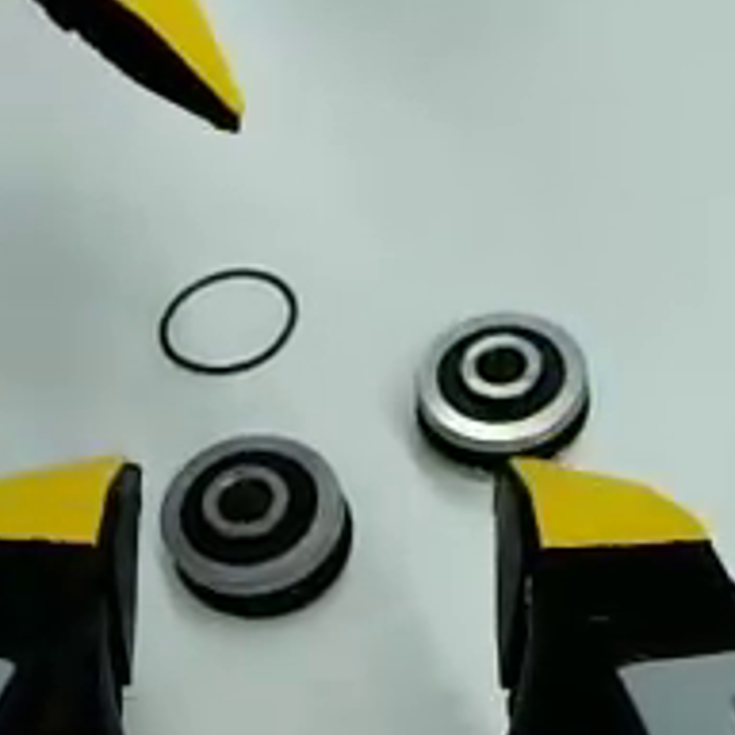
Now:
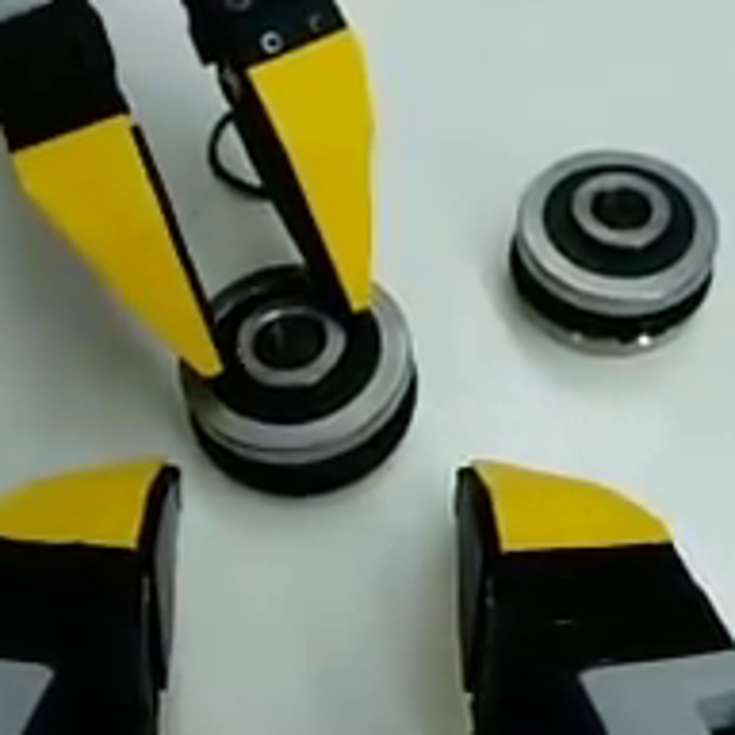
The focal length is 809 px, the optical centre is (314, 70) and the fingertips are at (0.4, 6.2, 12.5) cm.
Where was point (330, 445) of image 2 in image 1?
[286, 576]
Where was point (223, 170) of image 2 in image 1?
[175, 352]
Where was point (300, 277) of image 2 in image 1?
[248, 445]
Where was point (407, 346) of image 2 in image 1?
[339, 492]
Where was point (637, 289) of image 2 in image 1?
[520, 429]
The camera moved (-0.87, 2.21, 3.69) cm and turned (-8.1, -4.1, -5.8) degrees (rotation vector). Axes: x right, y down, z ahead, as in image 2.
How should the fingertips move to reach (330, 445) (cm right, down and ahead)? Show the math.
In image 1: (286, 576)
Lens distortion: too large to triangulate
Depth ≈ 12.3 cm
Right of the camera ≈ 0.3 cm
Down from the camera ≈ 6.1 cm
Offset = (right, down, depth) - fingertips = (0.3, 6.1, 12.3) - (0.4, 6.2, 12.5) = (-0.1, -0.1, -0.2) cm
Between the fingers? yes
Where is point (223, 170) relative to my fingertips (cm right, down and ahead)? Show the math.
In image 1: (175, 352)
Lens distortion: too large to triangulate
Depth ≈ 20.3 cm
Right of the camera = (x - centre x) * depth / focal length = (223 - 314) * 20.3 / 809 = -2.3 cm
Down from the camera = (y - centre y) * depth / focal length = (170 - 70) * 20.3 / 809 = 2.5 cm
Offset = (right, down, depth) - fingertips = (-2.3, 2.5, 20.3) - (0.4, 6.2, 12.5) = (-2.7, -3.7, 7.8) cm
Between the fingers? no
